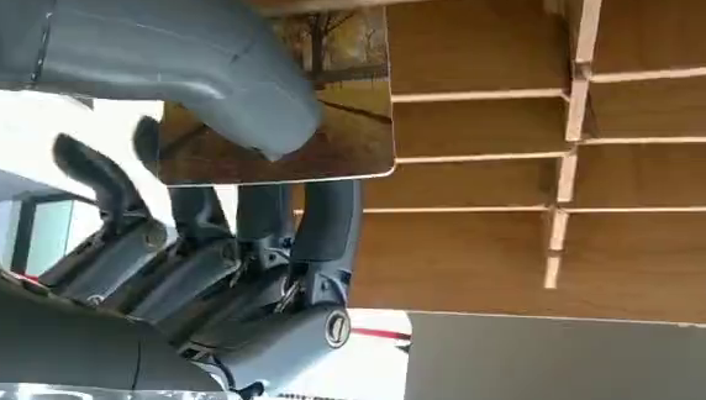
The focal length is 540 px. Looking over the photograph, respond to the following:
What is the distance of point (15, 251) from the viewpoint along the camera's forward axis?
143.15 inches

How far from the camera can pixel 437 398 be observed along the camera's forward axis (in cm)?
36.0

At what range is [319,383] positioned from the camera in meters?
8.39

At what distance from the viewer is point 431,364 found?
1.209ft

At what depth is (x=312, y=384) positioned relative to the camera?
843.5cm

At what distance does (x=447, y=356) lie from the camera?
14.44 inches

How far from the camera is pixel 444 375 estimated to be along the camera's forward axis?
1.191 feet

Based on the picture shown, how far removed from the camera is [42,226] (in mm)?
3519

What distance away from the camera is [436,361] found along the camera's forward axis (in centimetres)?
36.8
